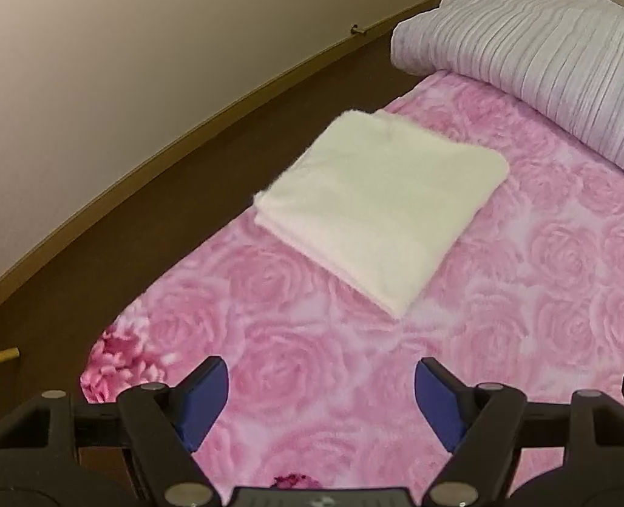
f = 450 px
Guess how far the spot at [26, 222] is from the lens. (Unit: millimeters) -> The spot at [26, 222] sits about 1200mm away.
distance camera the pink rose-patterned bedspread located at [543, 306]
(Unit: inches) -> The camera is 21.0in from the pink rose-patterned bedspread located at [543, 306].
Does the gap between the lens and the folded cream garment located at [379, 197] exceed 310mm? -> Yes.
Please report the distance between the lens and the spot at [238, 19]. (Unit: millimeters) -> 1397mm or so.
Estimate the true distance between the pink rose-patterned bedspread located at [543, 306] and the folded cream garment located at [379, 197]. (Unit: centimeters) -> 26.3cm
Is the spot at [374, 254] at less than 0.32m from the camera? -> No.
